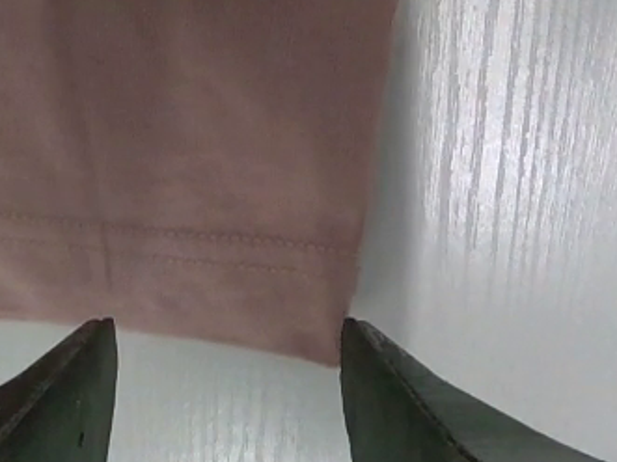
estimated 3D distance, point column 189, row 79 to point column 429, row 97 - 46 mm
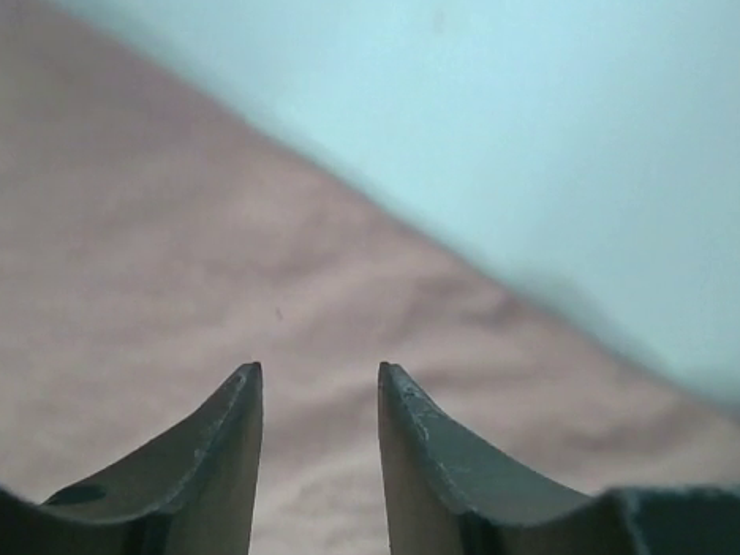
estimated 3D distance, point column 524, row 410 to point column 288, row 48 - 176 mm
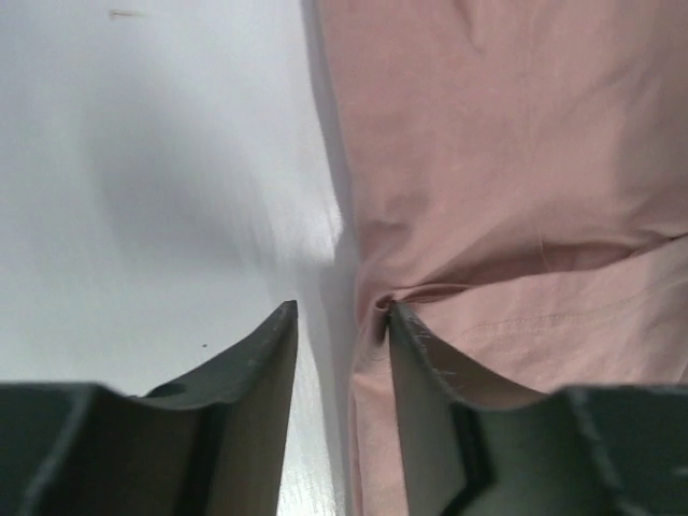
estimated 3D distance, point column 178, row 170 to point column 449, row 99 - 97 mm
